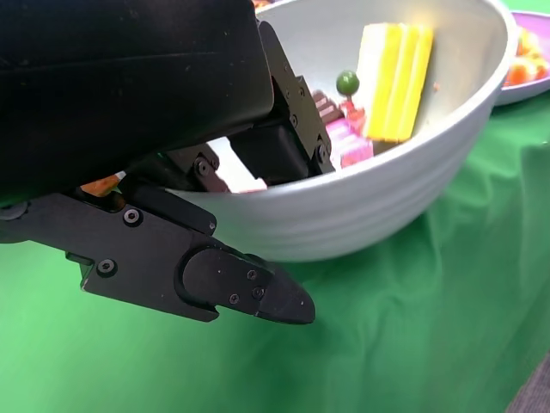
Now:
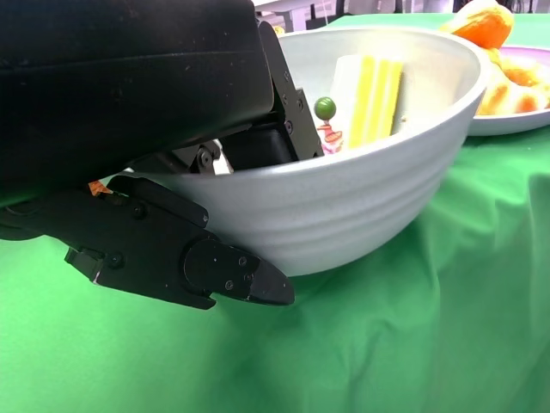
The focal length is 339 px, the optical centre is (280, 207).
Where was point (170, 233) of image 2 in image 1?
moved
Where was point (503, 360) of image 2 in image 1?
[496, 319]
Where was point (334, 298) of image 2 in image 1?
[345, 278]
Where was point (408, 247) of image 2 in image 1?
[411, 225]
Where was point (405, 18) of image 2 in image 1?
out of view
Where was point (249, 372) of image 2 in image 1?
[273, 351]
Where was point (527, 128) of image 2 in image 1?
[520, 100]
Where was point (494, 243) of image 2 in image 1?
[490, 216]
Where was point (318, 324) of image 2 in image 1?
[332, 304]
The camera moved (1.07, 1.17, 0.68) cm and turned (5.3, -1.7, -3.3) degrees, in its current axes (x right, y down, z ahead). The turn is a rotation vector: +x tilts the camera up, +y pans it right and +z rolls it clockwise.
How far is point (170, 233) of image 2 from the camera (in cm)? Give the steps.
In image 1: it moved, so can't triangulate
Estimated depth ≈ 10.2 cm
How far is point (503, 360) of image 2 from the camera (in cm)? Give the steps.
In image 1: (496, 319)
Lens distortion: small
Corrected for the turn = (496, 319) rotated by (-5.3, 1.7, 3.3) degrees = (511, 371)
Shift in y = 371 − 360 = 11 px
Pixels from centre = 371 − 207 = 164 px
Depth = (focal length × move down − pixels from centre × move ahead) / shift = (339 × 1.17 − 164 × 0.68) / 11 = (396.63 − 111.52) / 11 = 285.11 / 11 = 25.9 cm
